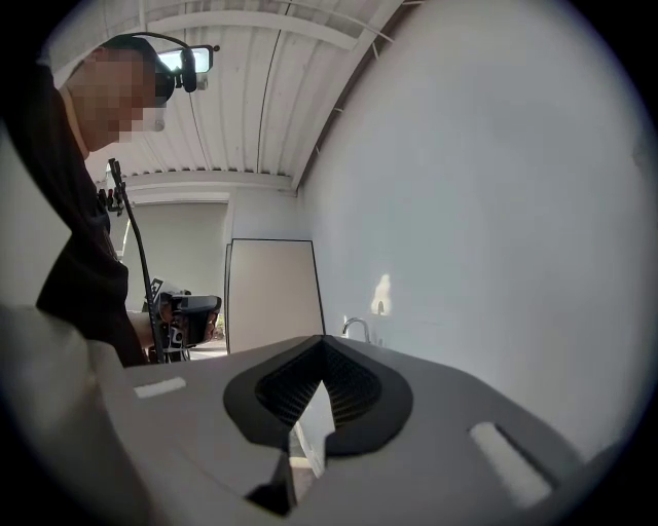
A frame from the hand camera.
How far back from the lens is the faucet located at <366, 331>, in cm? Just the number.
81.4

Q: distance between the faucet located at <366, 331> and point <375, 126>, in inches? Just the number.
49.2

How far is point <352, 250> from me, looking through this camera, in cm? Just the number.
108.9

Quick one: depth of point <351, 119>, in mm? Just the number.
1024

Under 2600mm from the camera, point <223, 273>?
Yes

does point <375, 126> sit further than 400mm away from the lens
Yes

